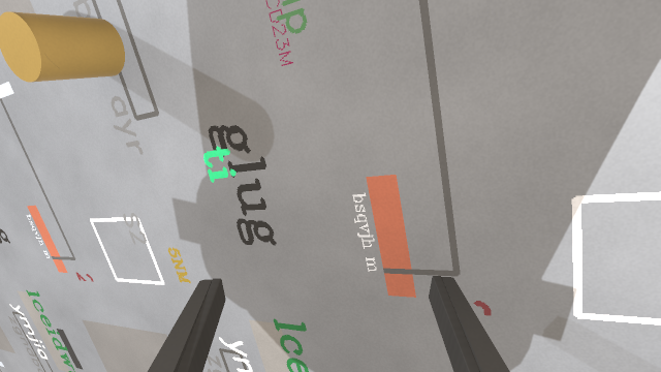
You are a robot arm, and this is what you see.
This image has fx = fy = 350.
the surface at x=230, y=188 sideways distance from gripper:
3.5 centimeters to the left
the cylinder sideways distance from gripper:
8.2 centimeters to the left
the surface at x=517, y=54 sideways distance from gripper:
4.4 centimeters to the right
the surface at x=21, y=13 sideways distance from gripper:
8.9 centimeters to the left
the cylinder offset above or below gripper aim (wrist camera):
5.5 centimeters up
